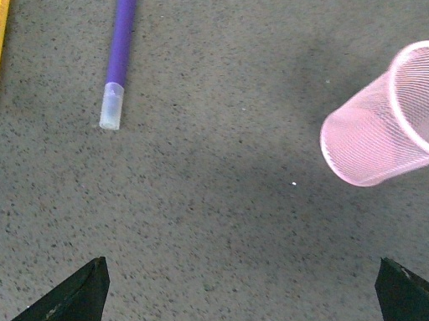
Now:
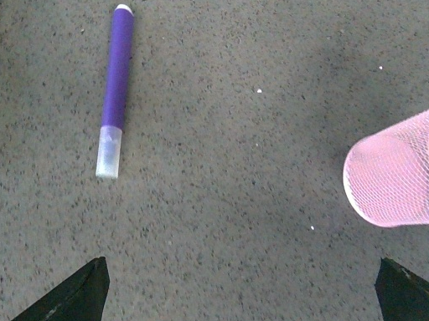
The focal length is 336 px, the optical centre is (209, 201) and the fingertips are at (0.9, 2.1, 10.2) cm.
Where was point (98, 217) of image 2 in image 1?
[100, 163]
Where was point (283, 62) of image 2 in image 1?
[266, 42]
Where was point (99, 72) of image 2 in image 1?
[105, 41]
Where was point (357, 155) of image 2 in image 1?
[332, 121]
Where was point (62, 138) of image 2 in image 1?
[70, 94]
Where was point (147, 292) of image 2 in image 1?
[142, 232]
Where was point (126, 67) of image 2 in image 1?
[129, 36]
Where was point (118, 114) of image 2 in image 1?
[121, 75]
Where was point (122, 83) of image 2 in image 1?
[125, 47]
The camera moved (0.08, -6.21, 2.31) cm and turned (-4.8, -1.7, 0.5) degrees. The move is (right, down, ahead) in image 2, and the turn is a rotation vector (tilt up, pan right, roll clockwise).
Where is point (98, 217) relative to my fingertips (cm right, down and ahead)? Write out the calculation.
Match in image 1: (100, 163)
Lens distortion: small
With the camera's turn undone = (100, 163) rotated by (4.8, 1.7, -0.5) degrees = (109, 136)
Disparity in y = 136 − 217 = -81 px
Pixels from centre = 136 − 201 = -65 px
Depth = (focal length × move down − pixels from centre × move ahead) ÷ disparity = (336 × (-6.21) − (-65) × 2.31) ÷ (-81) = (-2086.56 − (-150.15)) ÷ (-81) = -1936.41 ÷ (-81) = 23.9 cm
Right of the camera = (x − centre x) × depth ÷ focal length = (98 − 209) × 23.9 ÷ 336 = -7.9 cm
Down from the camera = (y − centre y) × depth ÷ focal length = (217 − 201) × 23.9 ÷ 336 = 1.1 cm
Offset = (right, down, depth) − fingertips = (-7.9, 1.1, 23.9) − (0.9, 2.1, 10.2) = (-8.8, -1.0, 13.7) cm
Between the fingers? no
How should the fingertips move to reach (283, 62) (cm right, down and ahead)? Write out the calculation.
Match in image 1: (266, 42)
Lens distortion: small
With the camera's turn undone = (266, 42) rotated by (4.8, 1.7, -0.5) degrees = (278, 4)
Disparity in y = 4 − 62 = -58 px
Pixels from centre = 4 − 201 = -197 px
Depth = (focal length × move down − pixels from centre × move ahead) ÷ disparity = (336 × (-6.21) − (-197) × 2.31) ÷ (-58) = (-2086.56 − (-455.07)) ÷ (-58) = -1631.49 ÷ (-58) = 28.1 cm
Right of the camera = (x − centre x) × depth ÷ focal length = (283 − 209) × 28.1 ÷ 336 = 6.2 cm
Down from the camera = (y − centre y) × depth ÷ focal length = (62 − 201) × 28.1 ÷ 336 = -11.6 cm
Offset = (right, down, depth) − fingertips = (6.2, -11.6, 28.1) − (0.9, 2.1, 10.2) = (5.3, -13.7, 17.9) cm
Between the fingers? no
